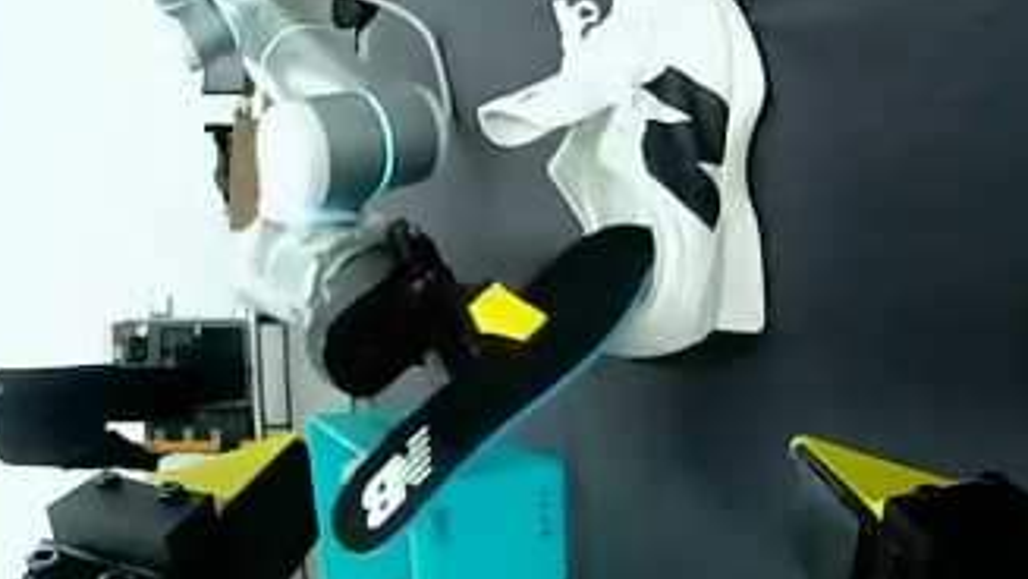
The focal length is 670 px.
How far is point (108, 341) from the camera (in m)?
2.408
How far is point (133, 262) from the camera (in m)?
2.792
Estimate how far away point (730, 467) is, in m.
0.424
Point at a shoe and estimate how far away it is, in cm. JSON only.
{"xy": [658, 95], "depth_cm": 40.9}
